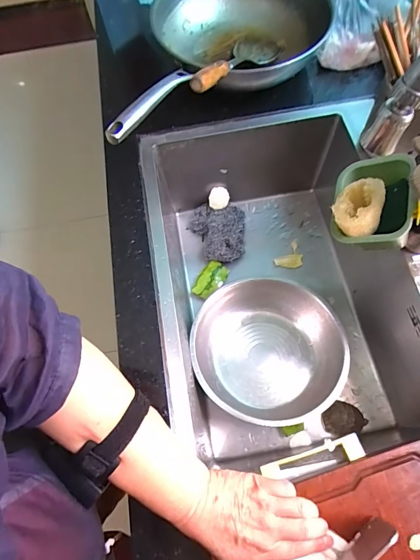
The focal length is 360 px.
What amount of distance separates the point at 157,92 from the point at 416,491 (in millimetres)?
624

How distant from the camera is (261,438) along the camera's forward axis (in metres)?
0.64

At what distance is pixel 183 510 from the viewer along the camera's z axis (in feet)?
1.14

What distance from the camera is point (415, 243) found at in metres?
0.52

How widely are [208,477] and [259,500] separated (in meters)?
0.06

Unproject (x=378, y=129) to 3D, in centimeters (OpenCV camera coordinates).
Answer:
(12.9, -11.4, 27.3)

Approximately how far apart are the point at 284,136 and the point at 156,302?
414mm

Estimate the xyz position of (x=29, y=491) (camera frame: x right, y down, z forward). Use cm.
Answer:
(-15.1, 17.7, 30.0)

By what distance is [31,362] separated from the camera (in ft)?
0.90

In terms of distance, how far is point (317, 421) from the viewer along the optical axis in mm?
635

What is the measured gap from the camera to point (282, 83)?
0.65 m

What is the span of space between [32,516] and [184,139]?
0.58m

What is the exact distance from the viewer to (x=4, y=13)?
183.2cm

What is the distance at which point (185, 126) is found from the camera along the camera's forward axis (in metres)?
0.66

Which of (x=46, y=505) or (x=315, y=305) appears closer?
(x=46, y=505)

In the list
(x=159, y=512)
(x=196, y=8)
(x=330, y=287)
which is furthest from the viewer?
(x=330, y=287)

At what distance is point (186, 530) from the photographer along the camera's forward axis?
1.161ft

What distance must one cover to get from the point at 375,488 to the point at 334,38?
725mm

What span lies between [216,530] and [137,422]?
0.444 feet

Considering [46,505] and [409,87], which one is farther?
[46,505]

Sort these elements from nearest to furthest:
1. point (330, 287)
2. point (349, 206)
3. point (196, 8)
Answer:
point (349, 206) → point (196, 8) → point (330, 287)

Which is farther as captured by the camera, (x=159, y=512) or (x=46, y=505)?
(x=159, y=512)

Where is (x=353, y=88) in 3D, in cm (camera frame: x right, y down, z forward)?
(28.7, -38.4, 72.1)
